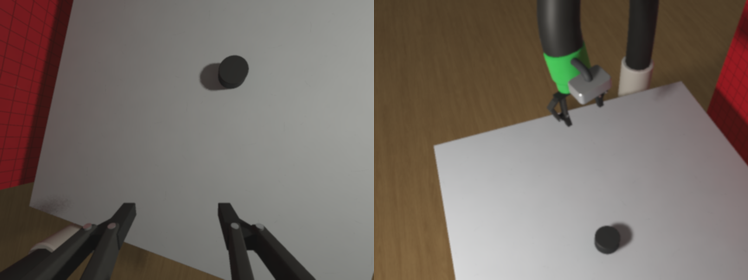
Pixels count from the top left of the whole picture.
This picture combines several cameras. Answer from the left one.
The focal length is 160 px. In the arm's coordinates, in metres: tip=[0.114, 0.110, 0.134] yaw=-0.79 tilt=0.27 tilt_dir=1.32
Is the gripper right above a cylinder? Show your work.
Cylinder: at (233, 72)
Spot straight below the gripper: (197, 169)
Error right in the image ≈ 0.064 m
Error up in the image ≈ 0.171 m
Image right, in the arm's axes = (cos(yaw), sin(yaw)) = (cos(-0.79), sin(-0.79)) = (0.704, -0.710)
Image up, in the arm's axes = (-sin(yaw), cos(yaw)) = (0.710, 0.704)
Move = error right · image right + error up · image up = 0.064 · (0.704, -0.710) + 0.171 · (0.710, 0.704) = (0.166, 0.075) m
Goal = tip + move = (0.114, 0.110) + (0.166, 0.075) = (0.280, 0.185) m
Distance to move = √(0.166² + 0.075²) = 0.182 m
Lined up (within 0.02 m)? 0.182 ≥ 0.02, so no
